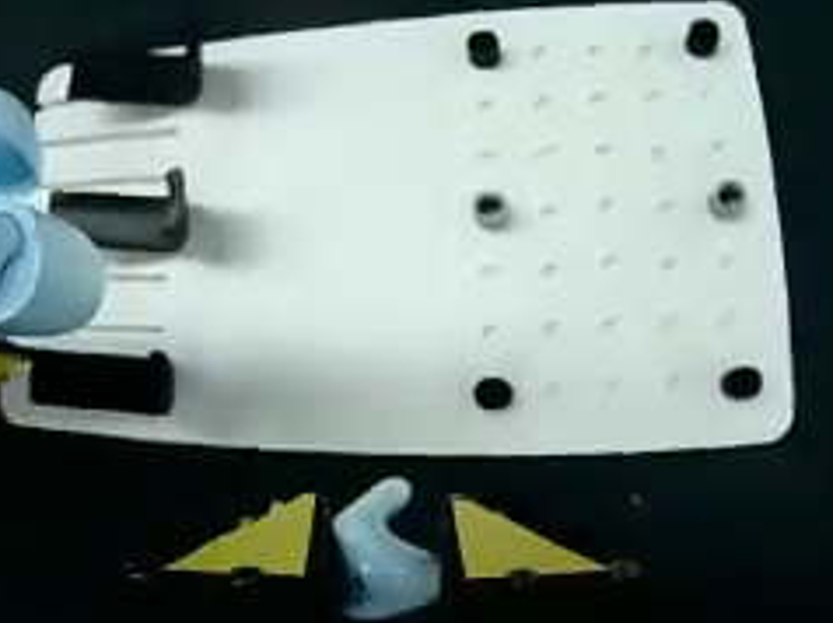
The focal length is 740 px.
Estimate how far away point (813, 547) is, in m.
0.203
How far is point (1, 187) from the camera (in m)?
0.120
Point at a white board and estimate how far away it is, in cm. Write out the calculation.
Position in the image: (337, 309)
Edges: (381, 26), (402, 453)
Size in pixels = sqrt((402 - 381)^2 + (453 - 26)^2) = 428 px
Actual size: about 15.7 cm
Depth = focal length * actual size / size in pixels = 740 * 15.7 / 428 = 27.1 cm
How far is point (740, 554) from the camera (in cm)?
20.9
